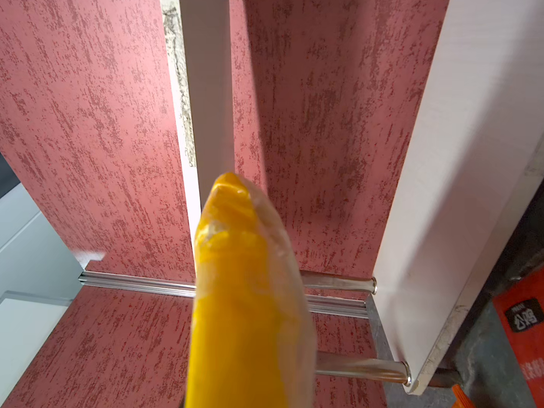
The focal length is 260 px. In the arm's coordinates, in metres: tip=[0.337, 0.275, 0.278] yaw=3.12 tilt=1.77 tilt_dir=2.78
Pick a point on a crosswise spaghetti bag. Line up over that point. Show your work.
Crosswise spaghetti bag: pixel (252, 347)
Spot straight below the gripper: right of the picture
Error right in the picture ~ -0.027 m
Error up in the picture ~ -0.024 m
Picture right, in the arm's axes = (cos(yaw), sin(yaw)) = (cos(3.12), sin(3.12)) = (-1.000, 0.022)
Picture up, in the arm's axes = (-sin(yaw), cos(yaw)) = (-0.022, -1.000)
Move = error right * picture right + error up * picture up = -0.027 * (-1.000, 0.022) + (-0.024) * (-0.022, -1.000) = (0.028, 0.023) m
Target = tip + move = (0.337, 0.275) + (0.028, 0.023) = (0.365, 0.298) m
Length of the move = sqrt(0.028**2 + 0.023**2) = 0.036 m
Already lined up (within 0.02 m)? 0.036 >= 0.02, so no
